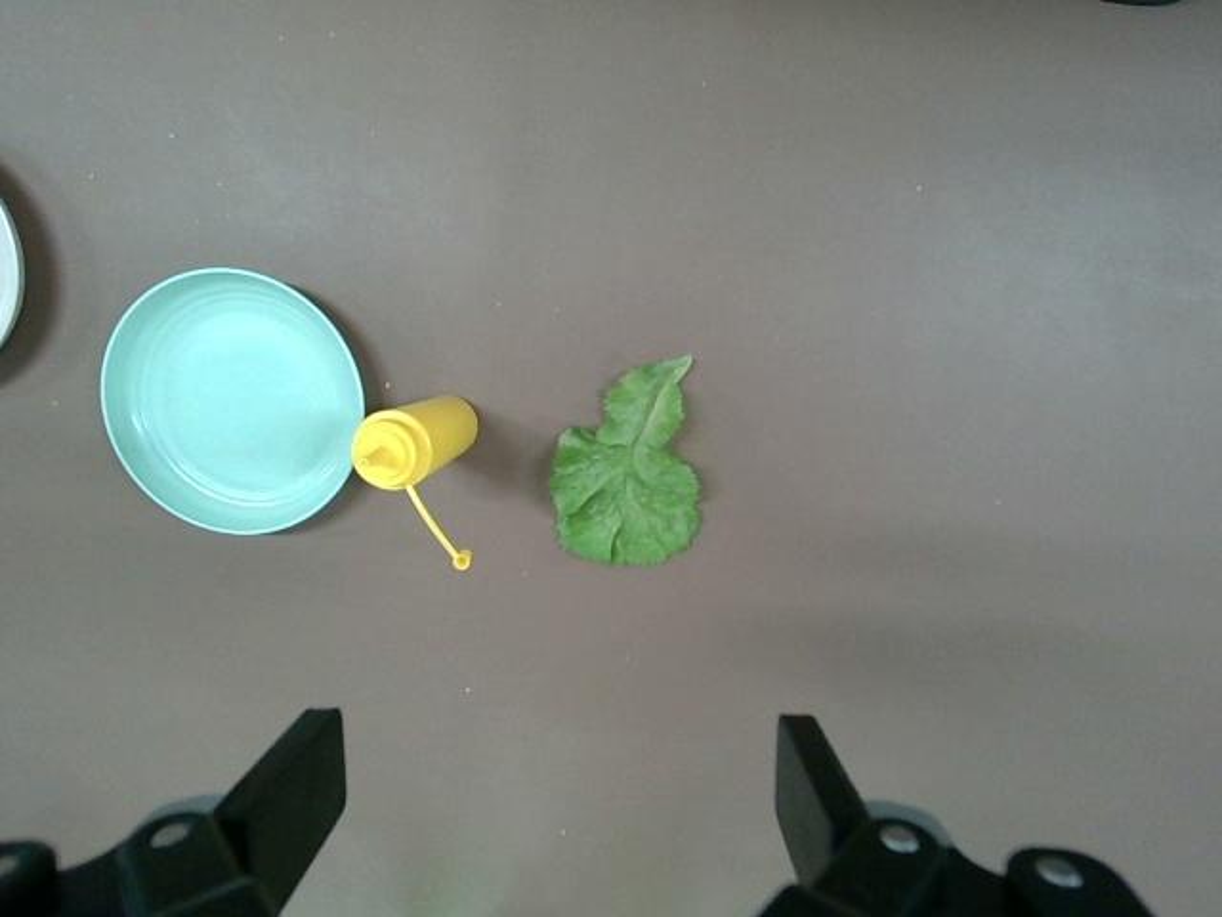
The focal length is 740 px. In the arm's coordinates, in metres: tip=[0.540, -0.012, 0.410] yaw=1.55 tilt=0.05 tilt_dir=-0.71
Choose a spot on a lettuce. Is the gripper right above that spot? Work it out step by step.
Lettuce: pixel (629, 478)
Where the gripper would land: (612, 460)
Error right in the picture ≈ 0.012 m
Error up in the picture ≈ -0.015 m
Picture right, in the arm's axes = (cos(yaw), sin(yaw)) = (cos(1.55), sin(1.55)) = (0.021, 1.000)
Picture up, in the arm's axes = (-sin(yaw), cos(yaw)) = (-1.000, 0.021)
Move = error right × picture right + error up × picture up = 0.012 × (0.021, 1.000) + (-0.015) × (-1.000, 0.021) = (0.015, 0.012) m
New position = tip + move = (0.540, -0.012) + (0.015, 0.012) = (0.555, 0.000) m
Length of the move = √(0.015² + 0.012²) = 0.019 m
Lined up (within 0.02 m)? 0.019 < 0.02, so yes
